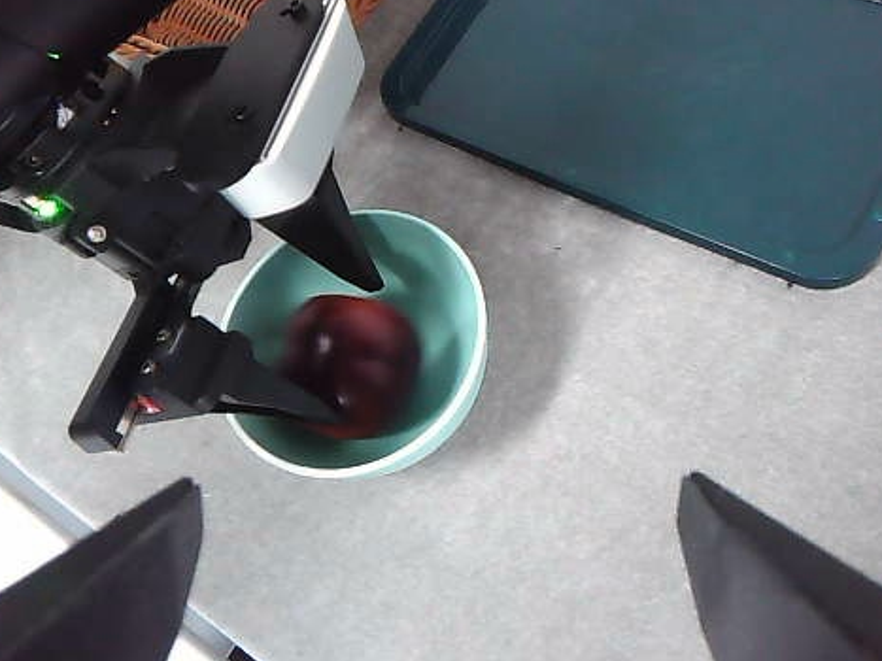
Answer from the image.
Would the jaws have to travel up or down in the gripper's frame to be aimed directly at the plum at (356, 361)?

Down.

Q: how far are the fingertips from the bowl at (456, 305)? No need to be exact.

Around 246 mm.

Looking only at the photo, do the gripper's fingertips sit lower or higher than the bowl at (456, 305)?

Lower.

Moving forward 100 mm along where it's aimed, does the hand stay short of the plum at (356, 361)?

Yes.

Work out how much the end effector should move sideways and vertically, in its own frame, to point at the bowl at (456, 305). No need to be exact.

Right by 7 mm / down by 63 mm.

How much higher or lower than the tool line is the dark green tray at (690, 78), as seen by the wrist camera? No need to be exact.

Up by 22 mm.

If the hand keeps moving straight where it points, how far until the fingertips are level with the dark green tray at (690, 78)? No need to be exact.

Around 327 mm.

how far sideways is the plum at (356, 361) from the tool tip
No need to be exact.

Left by 34 mm.

